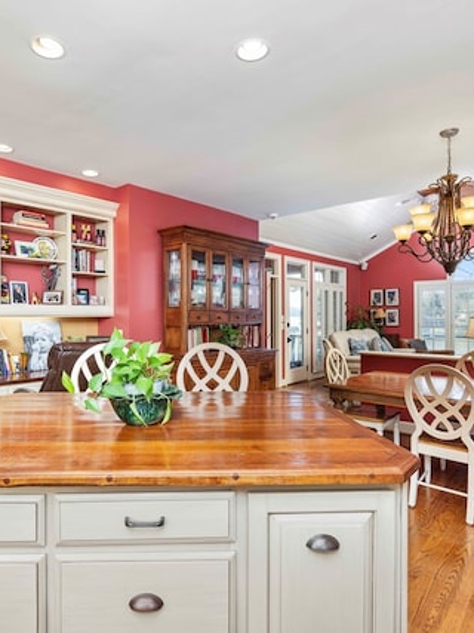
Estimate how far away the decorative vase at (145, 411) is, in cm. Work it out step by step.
Endpoints: (109, 403), (172, 403)
True size ≈ 22.6 cm
Size in the image = 172 - 109 = 63 px
Focal length ≈ 440 px
Depth = focal length * true size / size in the image = 440 * 22.6 / 63 = 157.8 cm
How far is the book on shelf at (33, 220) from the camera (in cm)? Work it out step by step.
Endpoints: (12, 217), (49, 223)
True size ≈ 34.2 cm
Size in the image = sqrt((49 - 12)^2 + (223 - 217)^2) = 37 px
Depth = focal length * true size / size in the image = 440 * 34.2 / 37 = 406.7 cm
